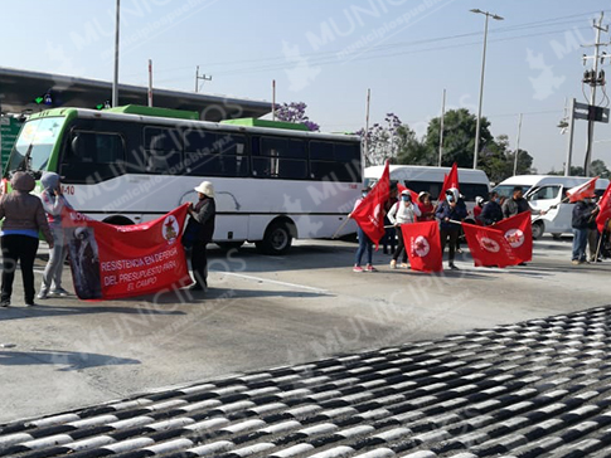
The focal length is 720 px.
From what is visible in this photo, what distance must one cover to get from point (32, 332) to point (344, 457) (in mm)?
4404

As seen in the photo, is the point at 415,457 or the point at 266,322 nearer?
the point at 415,457

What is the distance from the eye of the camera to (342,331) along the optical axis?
8725 millimetres

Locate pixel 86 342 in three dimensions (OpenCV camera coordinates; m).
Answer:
(-2.26, 1.17, 7.34)

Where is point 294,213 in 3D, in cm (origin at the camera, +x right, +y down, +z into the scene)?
(-28, -38, 1734)

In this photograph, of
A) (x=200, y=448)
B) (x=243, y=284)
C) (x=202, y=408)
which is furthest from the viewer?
(x=243, y=284)

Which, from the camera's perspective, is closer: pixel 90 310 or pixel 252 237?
pixel 90 310

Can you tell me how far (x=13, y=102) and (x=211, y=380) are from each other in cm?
3485

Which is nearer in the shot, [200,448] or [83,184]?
[200,448]

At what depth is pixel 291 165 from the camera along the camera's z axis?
17.3 m

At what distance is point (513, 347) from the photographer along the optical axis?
8.26 metres

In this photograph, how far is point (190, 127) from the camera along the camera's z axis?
1551cm

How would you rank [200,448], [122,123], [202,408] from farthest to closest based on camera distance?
[122,123] → [202,408] → [200,448]

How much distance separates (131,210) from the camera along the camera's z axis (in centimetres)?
1416

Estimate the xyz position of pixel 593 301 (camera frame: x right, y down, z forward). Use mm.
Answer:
(4851, 1221, 12435)

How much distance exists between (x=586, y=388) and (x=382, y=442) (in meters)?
2.64

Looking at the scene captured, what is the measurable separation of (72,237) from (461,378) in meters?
5.67

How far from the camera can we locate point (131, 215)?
14.2 meters

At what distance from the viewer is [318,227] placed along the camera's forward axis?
1785 cm

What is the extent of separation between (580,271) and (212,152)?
8.87m

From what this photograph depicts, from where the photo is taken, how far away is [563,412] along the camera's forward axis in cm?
589

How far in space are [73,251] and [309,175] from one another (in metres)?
8.74

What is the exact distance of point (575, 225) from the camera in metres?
18.3
